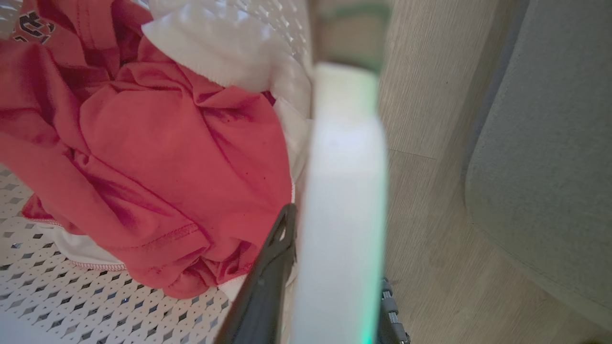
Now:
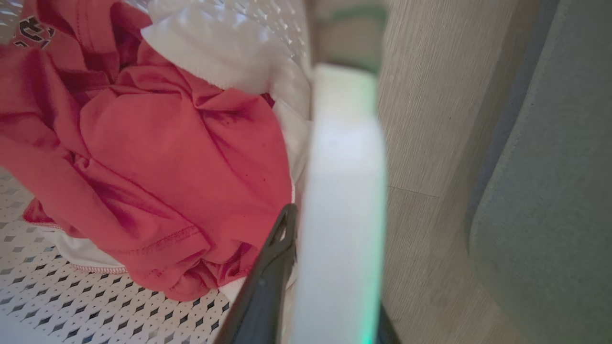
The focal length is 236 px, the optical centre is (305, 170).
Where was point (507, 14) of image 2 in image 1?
out of view
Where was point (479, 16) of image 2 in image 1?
out of view
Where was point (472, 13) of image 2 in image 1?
out of view
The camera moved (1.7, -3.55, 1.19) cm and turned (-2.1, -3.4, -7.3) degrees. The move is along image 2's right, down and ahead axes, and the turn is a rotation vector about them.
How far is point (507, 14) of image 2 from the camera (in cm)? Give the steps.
In image 1: out of view, so can't triangulate
Depth ~ 30.7 cm
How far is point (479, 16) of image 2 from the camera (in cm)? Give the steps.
In image 1: out of view, so can't triangulate
Depth ~ 31.4 cm
